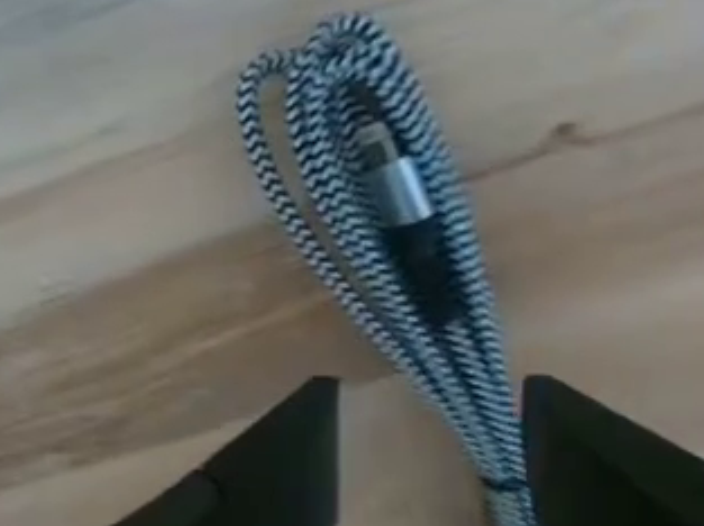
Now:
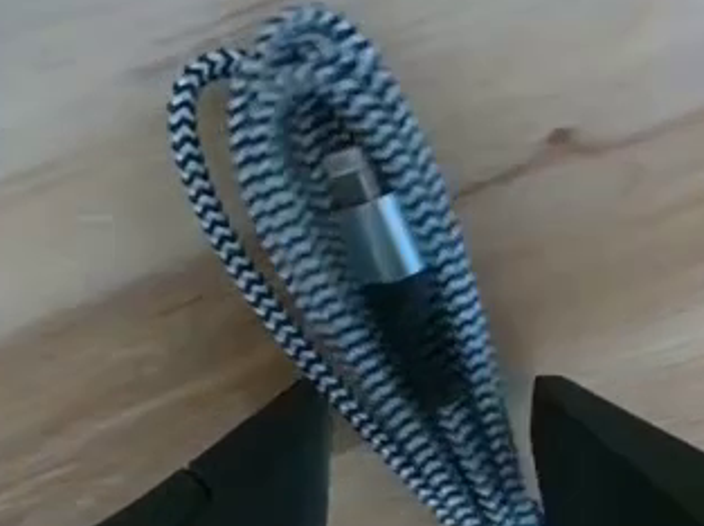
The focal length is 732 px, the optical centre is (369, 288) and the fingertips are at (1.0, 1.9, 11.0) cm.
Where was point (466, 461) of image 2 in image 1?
[469, 369]
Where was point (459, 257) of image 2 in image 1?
[462, 206]
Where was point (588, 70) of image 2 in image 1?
[587, 79]
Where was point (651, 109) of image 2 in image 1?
[645, 106]
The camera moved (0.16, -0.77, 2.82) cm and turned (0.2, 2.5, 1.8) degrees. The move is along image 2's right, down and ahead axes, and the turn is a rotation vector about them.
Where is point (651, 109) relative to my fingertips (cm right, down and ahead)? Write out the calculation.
Match in image 1: (645, 106)
Lens distortion: small
Corrected for the turn = (645, 106) rotated by (-0.2, -2.5, -1.8) degrees = (603, 103)
Shift in x = 603 − 651 = -48 px
Pixels from centre = 603 − 369 = 234 px
Depth = (focal length × move right − pixels from centre × move ahead) ÷ shift = (732 × 0.16 − 234 × 2.82) ÷ (-48) = (117.12 − 659.88) ÷ (-48) = -542.76 ÷ (-48) = 11.3 cm
Right of the camera = (x − centre x) × depth ÷ focal length = (651 − 369) × 11.3 ÷ 732 = 4.4 cm
Down from the camera = (y − centre y) × depth ÷ focal length = (109 − 288) × 11.3 ÷ 732 = -2.8 cm
Offset = (right, down, depth) − fingertips = (4.4, -2.8, 11.3) − (1.0, 1.9, 11.0) = (3.4, -4.7, 0.3) cm
Is that point where the fingertips would close? no
